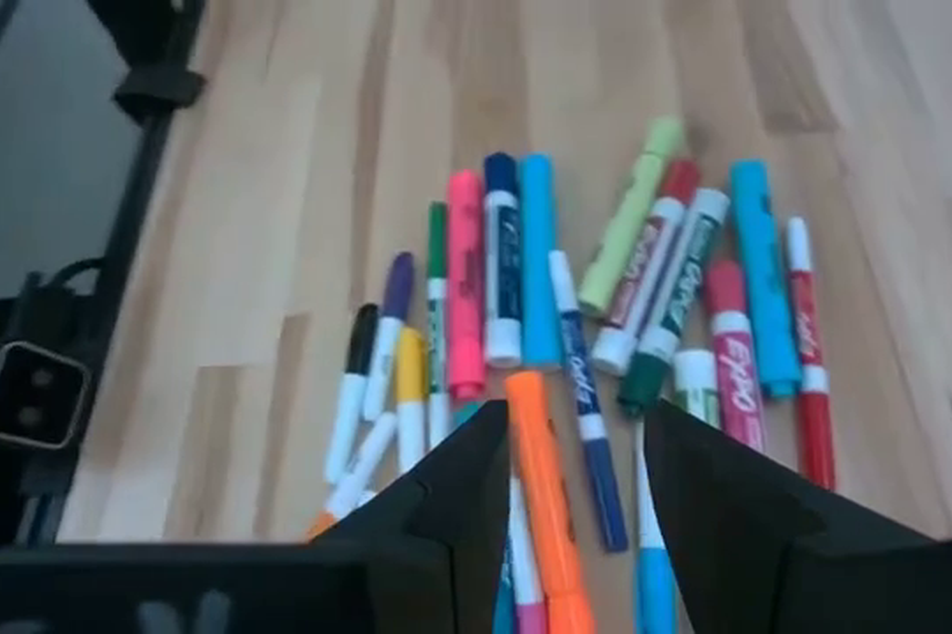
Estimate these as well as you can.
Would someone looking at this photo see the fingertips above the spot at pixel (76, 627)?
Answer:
Yes.
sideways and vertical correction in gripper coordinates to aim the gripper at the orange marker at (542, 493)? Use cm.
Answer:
0.3 cm to the left and 9.5 cm down.
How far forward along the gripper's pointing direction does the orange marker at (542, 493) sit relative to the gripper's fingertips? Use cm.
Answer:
10.1 cm.
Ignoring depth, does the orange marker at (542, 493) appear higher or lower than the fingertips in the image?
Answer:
Lower.
